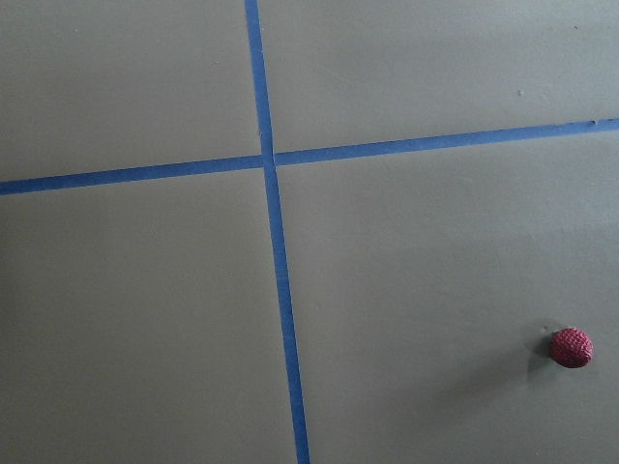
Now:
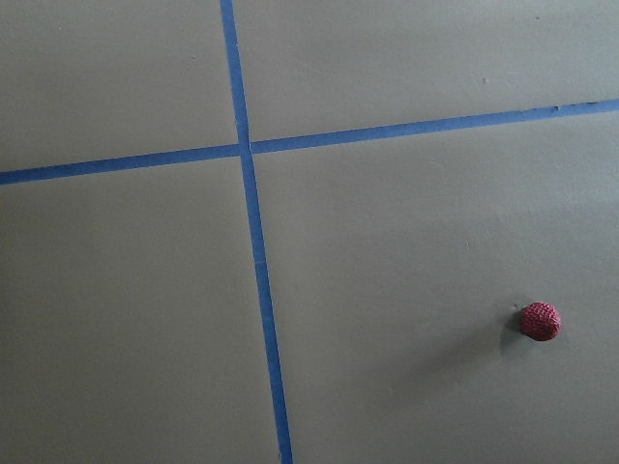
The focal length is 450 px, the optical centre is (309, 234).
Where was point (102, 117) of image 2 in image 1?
[119, 124]
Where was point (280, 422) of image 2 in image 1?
[299, 445]
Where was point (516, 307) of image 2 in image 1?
[547, 330]
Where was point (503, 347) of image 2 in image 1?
[531, 371]
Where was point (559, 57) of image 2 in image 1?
[597, 69]
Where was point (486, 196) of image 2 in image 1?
[518, 214]
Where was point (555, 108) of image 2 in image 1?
[592, 123]
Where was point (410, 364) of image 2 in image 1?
[435, 387]
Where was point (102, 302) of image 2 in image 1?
[117, 317]
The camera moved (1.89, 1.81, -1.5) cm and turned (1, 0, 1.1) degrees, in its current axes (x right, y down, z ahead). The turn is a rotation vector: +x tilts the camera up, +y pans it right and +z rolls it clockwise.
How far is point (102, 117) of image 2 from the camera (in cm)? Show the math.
Same point in image 1: (119, 124)
Lens distortion: small
With the camera's turn undone = (119, 124) rotated by (-1, 0, -1.1) degrees = (118, 136)
Shift in y = 136 − 117 = 19 px
Pixels from centre = 136 − 234 = -98 px
Depth = (focal length × move down − pixels from centre × move ahead) ÷ shift = (450 × 1.81 − (-98) × (-1.5)) ÷ 19 = (814.5 − 147) ÷ 19 = 667.5 ÷ 19 = 35.1 cm
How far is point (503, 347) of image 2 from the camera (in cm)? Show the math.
Same point in image 1: (531, 371)
Lens distortion: small
With the camera's turn undone = (531, 371) rotated by (-1, 0, -1.1) degrees = (535, 375)
Shift in x = 535 − 503 = 32 px
Pixels from centre = 535 − 309 = 226 px
Depth = (focal length × move right − pixels from centre × move ahead) ÷ shift = (450 × 1.89 − 226 × (-1.5)) ÷ 32 = (850.5 − (-339)) ÷ 32 = 1189.5 ÷ 32 = 37.2 cm
